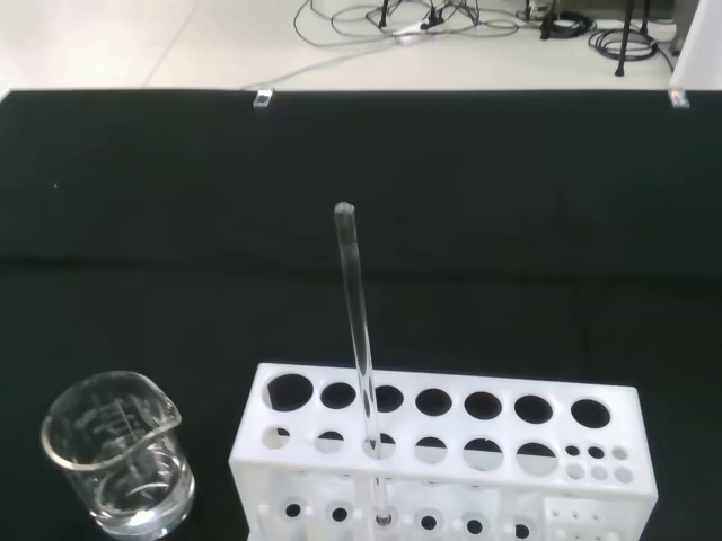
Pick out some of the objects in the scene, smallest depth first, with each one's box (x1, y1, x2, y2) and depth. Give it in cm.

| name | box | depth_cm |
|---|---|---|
| glass stirring rod | [334, 202, 391, 526] | 28.5 |
| white test tube rack | [230, 364, 658, 541] | 38.2 |
| glass beaker | [41, 372, 195, 541] | 44.9 |
| black cable | [588, 28, 675, 72] | 261.4 |
| black cable | [516, 11, 597, 39] | 273.2 |

